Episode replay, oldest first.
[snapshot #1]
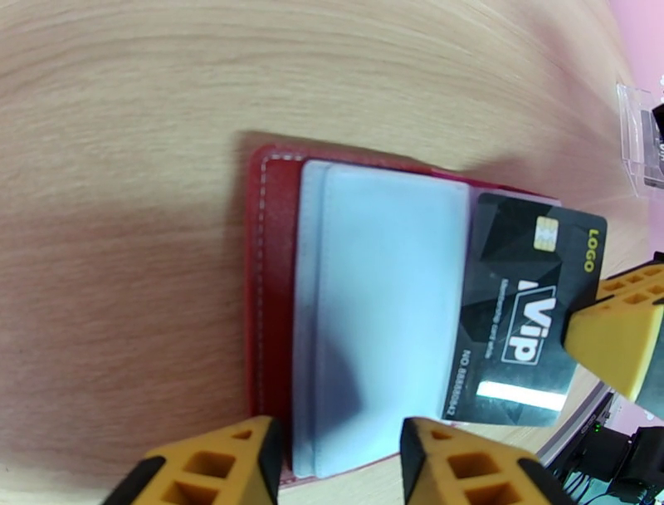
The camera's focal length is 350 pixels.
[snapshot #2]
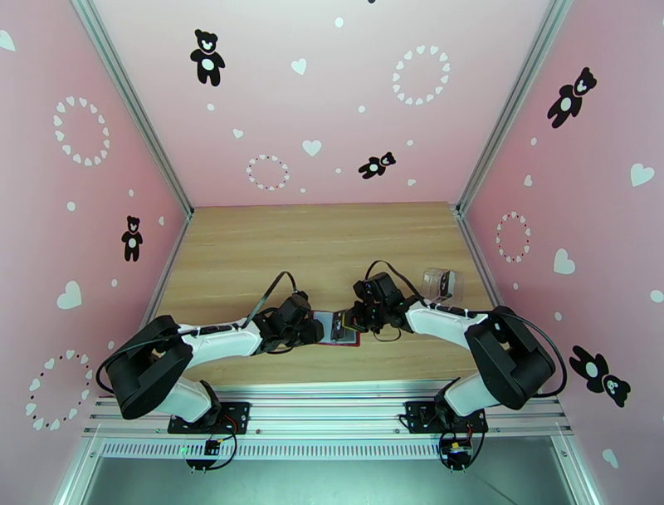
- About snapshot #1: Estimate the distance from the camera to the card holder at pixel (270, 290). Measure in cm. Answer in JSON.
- {"answer_cm": 8.5}
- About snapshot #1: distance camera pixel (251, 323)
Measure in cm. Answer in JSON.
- {"answer_cm": 8.5}
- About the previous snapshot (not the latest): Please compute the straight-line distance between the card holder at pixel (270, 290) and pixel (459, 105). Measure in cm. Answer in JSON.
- {"answer_cm": 9.7}
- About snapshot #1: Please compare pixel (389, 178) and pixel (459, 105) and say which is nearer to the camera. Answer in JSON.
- {"answer": "pixel (389, 178)"}
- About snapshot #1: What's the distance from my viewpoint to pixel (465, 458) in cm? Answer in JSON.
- {"answer_cm": 6.9}
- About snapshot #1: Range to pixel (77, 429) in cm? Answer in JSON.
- {"answer_cm": 6.6}
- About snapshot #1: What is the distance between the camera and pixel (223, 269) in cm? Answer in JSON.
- {"answer_cm": 8.4}
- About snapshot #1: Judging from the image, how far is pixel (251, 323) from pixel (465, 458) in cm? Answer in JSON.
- {"answer_cm": 6.3}
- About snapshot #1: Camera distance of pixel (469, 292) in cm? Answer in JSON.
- {"answer_cm": 11.4}
